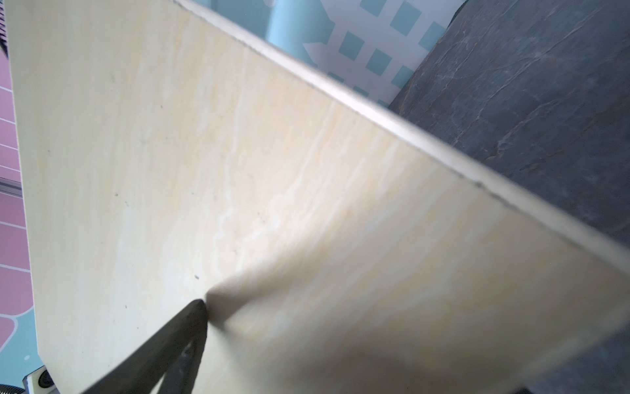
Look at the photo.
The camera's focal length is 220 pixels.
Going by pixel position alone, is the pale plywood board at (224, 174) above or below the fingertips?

Above

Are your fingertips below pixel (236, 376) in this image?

No

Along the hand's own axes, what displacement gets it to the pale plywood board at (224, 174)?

Left: 3.2cm; up: 5.8cm; forward: 1.1cm

